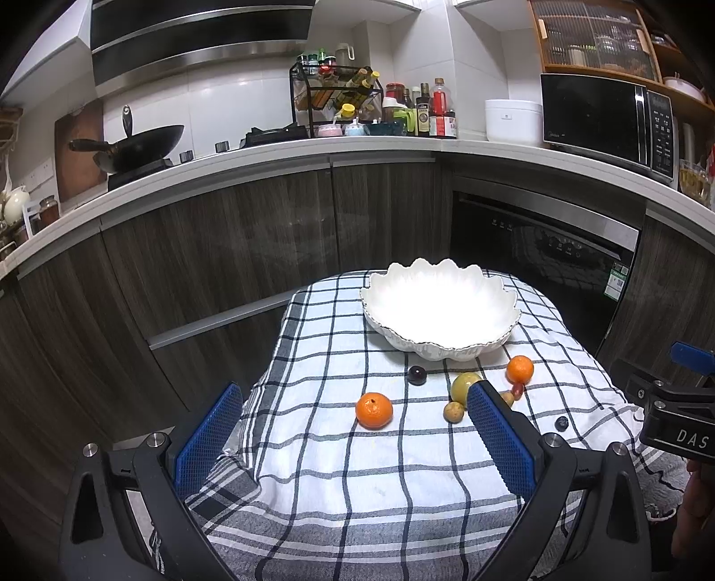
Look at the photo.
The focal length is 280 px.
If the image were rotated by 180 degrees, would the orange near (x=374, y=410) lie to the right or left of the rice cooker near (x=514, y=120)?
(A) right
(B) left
A

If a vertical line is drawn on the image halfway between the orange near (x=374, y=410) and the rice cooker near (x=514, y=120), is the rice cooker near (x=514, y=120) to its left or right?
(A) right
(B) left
A

